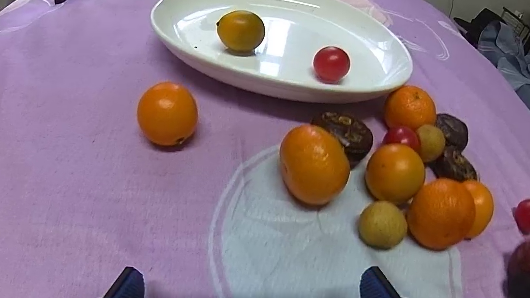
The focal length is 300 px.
**Question:** Would the red cherry tomato near (332, 60) need a longer hook than the orange near (313, 160) to pull it in to the camera?
**Answer:** Yes

**Question:** A rangefinder aimed at the yellow-green fruit near (382, 225) accidentally measured the red cherry tomato near (332, 60) instead. Is the resulting reading for the yellow-green fruit near (382, 225) too high or too low?
**Answer:** Too high

